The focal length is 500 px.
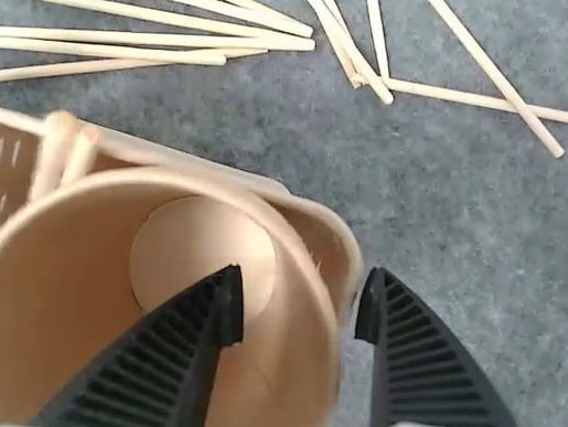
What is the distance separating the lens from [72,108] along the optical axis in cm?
27.3

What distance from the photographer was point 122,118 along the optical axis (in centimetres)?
27.6

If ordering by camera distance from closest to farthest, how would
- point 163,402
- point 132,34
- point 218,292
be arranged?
point 163,402
point 218,292
point 132,34

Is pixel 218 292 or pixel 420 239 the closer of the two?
pixel 218 292

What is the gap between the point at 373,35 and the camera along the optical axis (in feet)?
0.90

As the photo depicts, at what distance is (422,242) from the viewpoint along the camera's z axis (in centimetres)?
29.1

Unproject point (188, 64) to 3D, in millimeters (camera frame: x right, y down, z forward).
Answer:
(-53, -83, 275)

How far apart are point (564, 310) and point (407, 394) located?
26.1cm

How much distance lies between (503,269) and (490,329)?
1.43 inches

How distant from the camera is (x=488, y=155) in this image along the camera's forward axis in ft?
0.95

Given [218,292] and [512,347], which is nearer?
[218,292]

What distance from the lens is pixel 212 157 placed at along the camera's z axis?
0.28 m

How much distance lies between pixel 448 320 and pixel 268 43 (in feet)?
0.62

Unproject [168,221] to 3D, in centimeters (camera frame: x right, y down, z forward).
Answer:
(-5.3, 0.4, 22.7)

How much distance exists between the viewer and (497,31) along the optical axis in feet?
0.92

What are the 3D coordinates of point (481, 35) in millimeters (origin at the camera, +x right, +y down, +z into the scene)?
(110, -99, 280)

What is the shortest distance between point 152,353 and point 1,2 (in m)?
0.26

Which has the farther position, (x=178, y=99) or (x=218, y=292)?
(x=178, y=99)

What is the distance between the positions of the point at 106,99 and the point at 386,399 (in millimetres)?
238

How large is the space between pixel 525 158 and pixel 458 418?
9.61 inches

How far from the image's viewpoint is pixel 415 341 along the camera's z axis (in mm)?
104

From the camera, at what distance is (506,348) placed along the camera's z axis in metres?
0.30

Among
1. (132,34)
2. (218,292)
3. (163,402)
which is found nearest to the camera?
(163,402)
